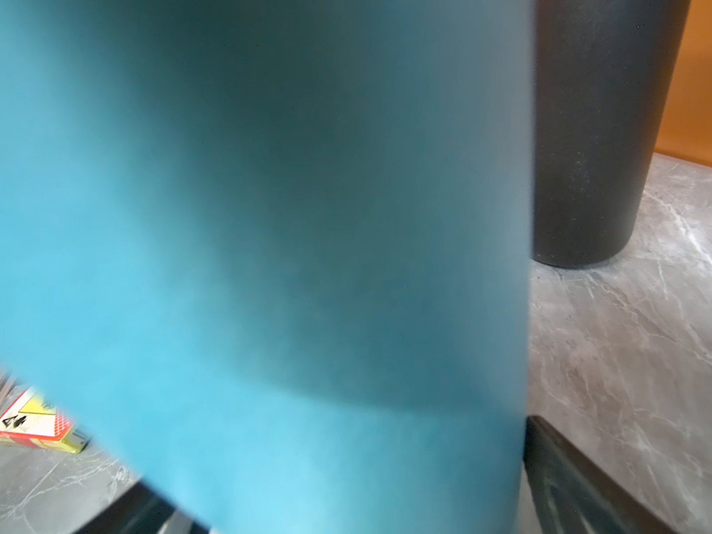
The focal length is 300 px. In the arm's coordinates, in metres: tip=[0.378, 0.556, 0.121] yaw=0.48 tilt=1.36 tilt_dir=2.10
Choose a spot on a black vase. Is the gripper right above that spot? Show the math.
Black vase: at (607, 43)
Where the gripper would land: (418, 520)
Error right in the picture: about 0.137 m
Error up in the picture: about 0.145 m
Picture right, in the arm's axes = (cos(yaw), sin(yaw)) = (cos(0.48), sin(0.48)) = (0.887, 0.462)
Picture up, in the arm's axes = (-sin(yaw), cos(yaw)) = (-0.462, 0.887)
Move = error right * picture right + error up * picture up = 0.137 * (0.887, 0.462) + 0.145 * (-0.462, 0.887) = (0.055, 0.192) m
New position = tip + move = (0.378, 0.556) + (0.055, 0.192) = (0.433, 0.748) m
Length of the move = sqrt(0.055^2 + 0.192^2) = 0.200 m
Lined up (within 0.02 m)? 0.200 >= 0.02, so no
